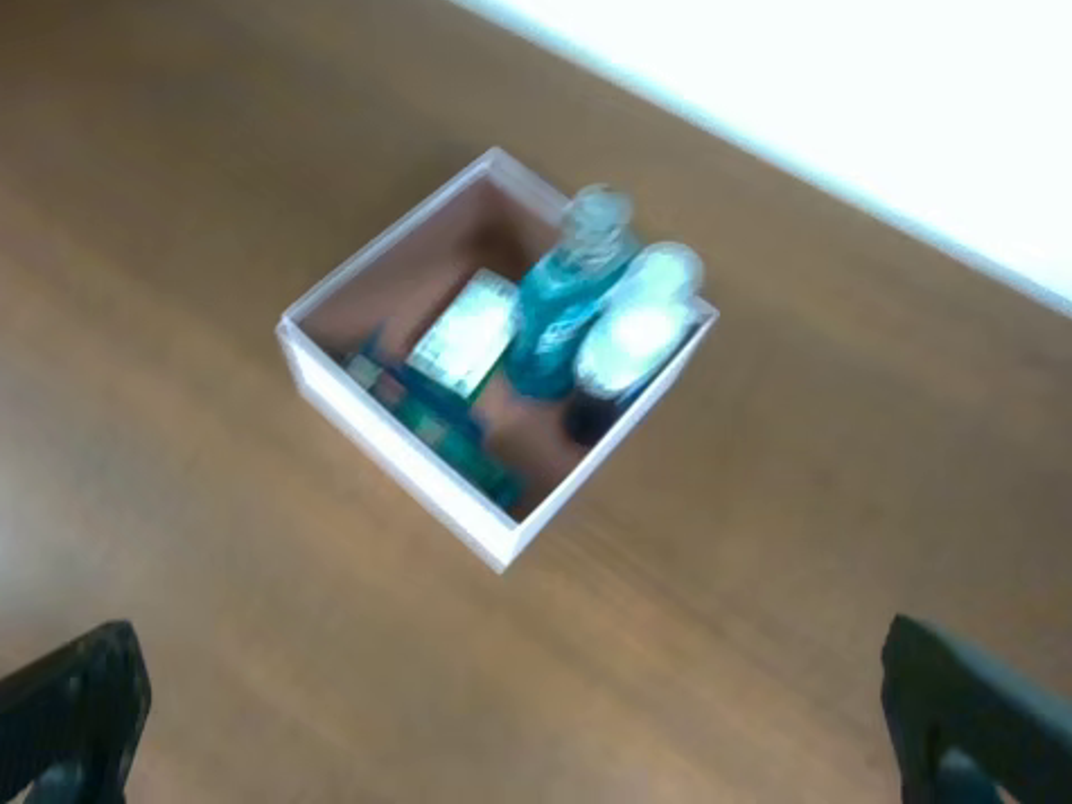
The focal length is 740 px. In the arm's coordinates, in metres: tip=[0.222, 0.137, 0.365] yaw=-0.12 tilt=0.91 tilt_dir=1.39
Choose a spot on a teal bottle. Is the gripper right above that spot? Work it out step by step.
Teal bottle: pixel (565, 285)
Where the gripper would land: (445, 751)
Offset right in the image ≈ 0.054 m
Offset up in the image ≈ 0.234 m
Image right, in the arm's axes = (cos(yaw), sin(yaw)) = (cos(-0.12), sin(-0.12)) = (0.993, -0.120)
Image up, in the arm's axes = (-sin(yaw), cos(yaw)) = (0.120, 0.993)
Move = offset right × image right + offset up × image up = 0.054 × (0.993, -0.120) + 0.234 × (0.120, 0.993) = (0.082, 0.226) m
New position = tip + move = (0.222, 0.137) + (0.082, 0.226) = (0.304, 0.363) m
Distance to move = √(0.082² + 0.226²) = 0.240 m
Lined up (within 0.02 m)? 0.240 ≥ 0.02, so no
